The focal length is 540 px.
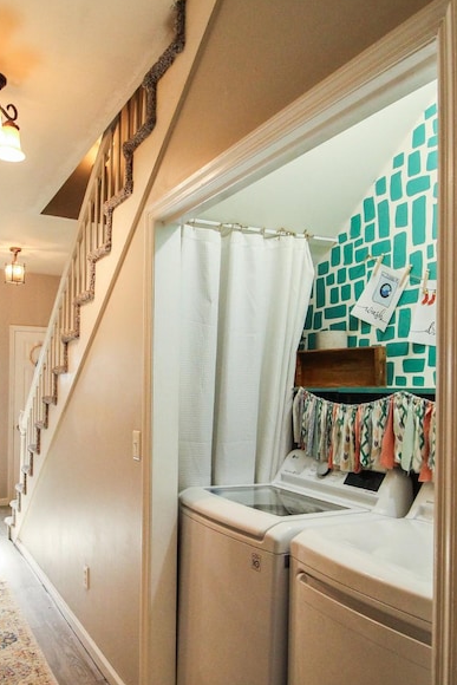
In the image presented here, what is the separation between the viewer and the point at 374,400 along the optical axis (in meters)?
2.12

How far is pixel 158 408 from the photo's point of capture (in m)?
2.04

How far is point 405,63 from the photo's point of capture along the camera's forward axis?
1142mm

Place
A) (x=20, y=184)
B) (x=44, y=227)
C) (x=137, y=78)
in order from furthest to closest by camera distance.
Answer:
(x=44, y=227)
(x=20, y=184)
(x=137, y=78)

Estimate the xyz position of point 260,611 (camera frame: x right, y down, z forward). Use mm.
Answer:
(96, 821, 1592)

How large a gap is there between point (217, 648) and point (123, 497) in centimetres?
75

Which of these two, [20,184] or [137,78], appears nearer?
[137,78]

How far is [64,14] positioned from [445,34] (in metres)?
1.56

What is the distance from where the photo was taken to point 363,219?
239cm

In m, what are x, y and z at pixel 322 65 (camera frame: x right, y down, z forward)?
(0.21, -0.63, 1.33)

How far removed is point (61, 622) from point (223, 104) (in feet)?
9.05

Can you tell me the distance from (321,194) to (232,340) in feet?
2.36

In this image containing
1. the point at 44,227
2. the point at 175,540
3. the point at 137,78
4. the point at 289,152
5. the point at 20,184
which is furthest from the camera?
the point at 44,227

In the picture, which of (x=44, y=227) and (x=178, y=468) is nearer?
(x=178, y=468)

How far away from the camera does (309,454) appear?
235 centimetres

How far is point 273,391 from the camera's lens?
7.87 ft

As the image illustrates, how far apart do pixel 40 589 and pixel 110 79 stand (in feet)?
9.92

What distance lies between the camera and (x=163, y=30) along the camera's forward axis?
7.12 feet

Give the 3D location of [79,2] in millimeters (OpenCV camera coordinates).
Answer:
(-536, -1194, 1989)

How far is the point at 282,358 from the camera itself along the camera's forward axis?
2422 millimetres

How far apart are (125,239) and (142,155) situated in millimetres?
342

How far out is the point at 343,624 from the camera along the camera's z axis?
1.33 m

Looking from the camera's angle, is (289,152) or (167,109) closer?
(289,152)
